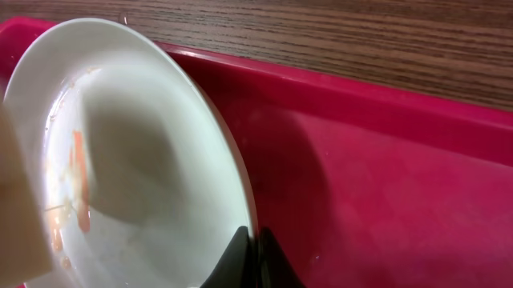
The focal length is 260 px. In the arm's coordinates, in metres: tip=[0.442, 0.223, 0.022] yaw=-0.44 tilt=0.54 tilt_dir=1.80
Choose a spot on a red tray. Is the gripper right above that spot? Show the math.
Red tray: at (378, 161)
Spot straight below the gripper: (274, 218)
Gap right in the picture: about 0.043 m
Gap up in the picture: about 0.028 m
Picture right, in the arm's axes = (cos(yaw), sin(yaw)) = (cos(-0.44), sin(-0.44)) = (0.905, -0.426)
Picture up, in the arm's axes = (-sin(yaw), cos(yaw)) = (0.426, 0.905)
Move = gap right * picture right + gap up * picture up = 0.043 * (0.905, -0.426) + 0.028 * (0.426, 0.905) = (0.051, 0.007) m
New position = tip + move = (0.442, 0.223) + (0.051, 0.007) = (0.493, 0.230) m
Length of the move = sqrt(0.051^2 + 0.007^2) = 0.051 m
Lined up (within 0.02 m)? 0.051 >= 0.02, so no
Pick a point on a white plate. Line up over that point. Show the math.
White plate: at (100, 89)
Spot straight below the gripper: (274, 218)
Gap right in the picture: about -0.085 m
Gap up in the picture: about 0.062 m
Picture right, in the arm's axes = (cos(yaw), sin(yaw)) = (cos(-0.44), sin(-0.44)) = (0.905, -0.426)
Picture up, in the arm's axes = (-sin(yaw), cos(yaw)) = (0.426, 0.905)
Move = gap right * picture right + gap up * picture up = -0.085 * (0.905, -0.426) + 0.062 * (0.426, 0.905) = (-0.051, 0.092) m
New position = tip + move = (0.442, 0.223) + (-0.051, 0.092) = (0.391, 0.315) m
Length of the move = sqrt((-0.051)^2 + 0.092^2) = 0.105 m
Already lined up (within 0.02 m)? 0.105 >= 0.02, so no
